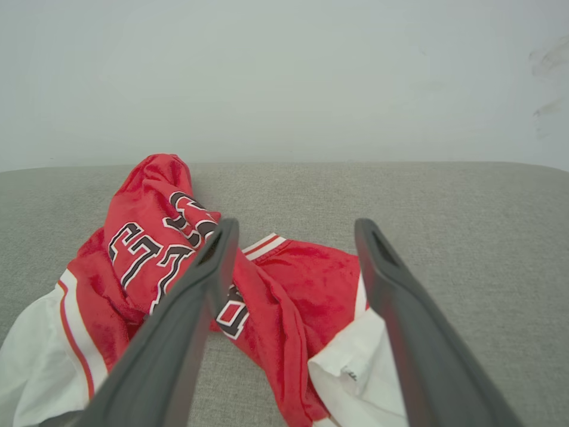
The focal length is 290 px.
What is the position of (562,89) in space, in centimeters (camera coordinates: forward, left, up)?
(47.0, -48.4, 21.6)

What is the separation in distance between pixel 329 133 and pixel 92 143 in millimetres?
568

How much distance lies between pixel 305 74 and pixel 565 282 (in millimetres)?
477

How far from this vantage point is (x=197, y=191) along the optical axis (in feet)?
1.320

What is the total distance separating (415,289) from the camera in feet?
0.255

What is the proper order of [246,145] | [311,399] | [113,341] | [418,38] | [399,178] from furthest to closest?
[246,145], [418,38], [399,178], [113,341], [311,399]

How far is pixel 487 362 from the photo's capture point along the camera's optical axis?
0.197 metres

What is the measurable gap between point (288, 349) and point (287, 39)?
50.4cm

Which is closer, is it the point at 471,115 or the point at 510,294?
the point at 510,294

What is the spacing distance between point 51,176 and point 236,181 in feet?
1.167

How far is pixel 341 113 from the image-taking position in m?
0.562

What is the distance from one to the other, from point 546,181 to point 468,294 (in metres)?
0.254

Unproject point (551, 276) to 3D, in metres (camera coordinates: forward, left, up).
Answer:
(0.245, -0.237, -0.056)

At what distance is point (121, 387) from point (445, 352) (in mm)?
67

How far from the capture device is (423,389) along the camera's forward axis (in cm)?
6.0

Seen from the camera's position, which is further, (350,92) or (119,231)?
(350,92)

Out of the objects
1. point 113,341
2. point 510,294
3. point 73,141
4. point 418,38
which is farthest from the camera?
point 73,141

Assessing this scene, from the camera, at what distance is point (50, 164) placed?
77.2 cm

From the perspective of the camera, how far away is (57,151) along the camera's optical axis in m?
0.740

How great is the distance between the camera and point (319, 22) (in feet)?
1.572

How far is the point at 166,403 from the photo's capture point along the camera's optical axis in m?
0.056

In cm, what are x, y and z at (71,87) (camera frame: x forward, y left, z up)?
(62.5, 46.2, 27.3)

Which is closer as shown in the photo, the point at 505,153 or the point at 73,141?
the point at 505,153
